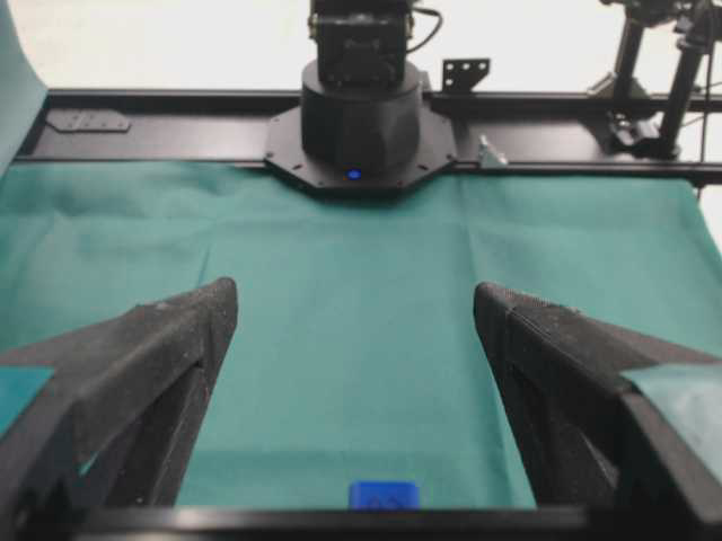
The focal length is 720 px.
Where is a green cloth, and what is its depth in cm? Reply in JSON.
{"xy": [361, 306], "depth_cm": 59.4}
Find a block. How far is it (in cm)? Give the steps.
Location: (384, 494)
Endpoints: (349, 495), (419, 495)
Size in the image = 419 - 349 = 70 px
Physical size ≈ 3.9 cm
Depth = focal length × physical size / size in the image = 720 × 3.9 / 70 = 40.1 cm
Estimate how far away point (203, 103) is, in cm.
87.6
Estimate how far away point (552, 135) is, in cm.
82.1
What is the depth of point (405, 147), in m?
0.73
